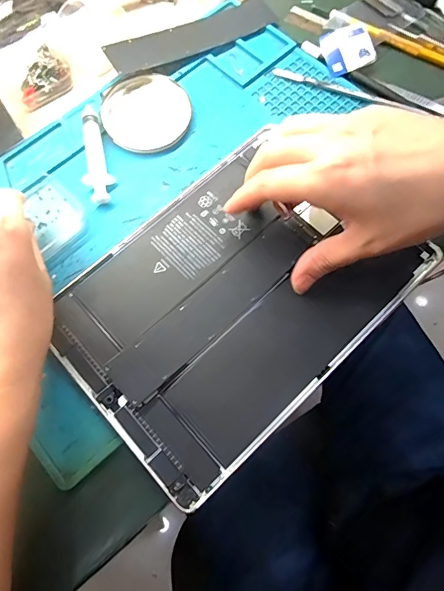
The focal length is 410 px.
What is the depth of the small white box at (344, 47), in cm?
36.7
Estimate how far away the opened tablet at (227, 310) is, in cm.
29.4
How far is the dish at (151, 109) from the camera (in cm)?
35.1
